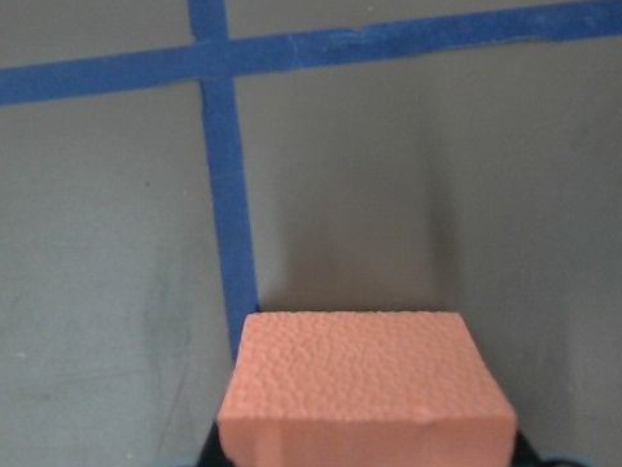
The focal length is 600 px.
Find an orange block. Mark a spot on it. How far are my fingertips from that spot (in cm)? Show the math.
Where the fingertips would meet: at (355, 418), depth ≈ 16.0 cm
Orange block: at (353, 410), depth ≈ 12.3 cm
Ahead = object depth - fingertip depth = 12.3 - 16.0 = -3.7 cm
Right of the fingertips ≈ -0.3 cm
Down from the fingertips ≈ -1.5 cm
Distance = √(ahead² + right² + down²) = √((-3.7)² + (-0.3)² + (-1.5)²) = 4.0 cm
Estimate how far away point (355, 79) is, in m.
0.166
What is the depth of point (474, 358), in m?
0.141
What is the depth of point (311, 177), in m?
0.170
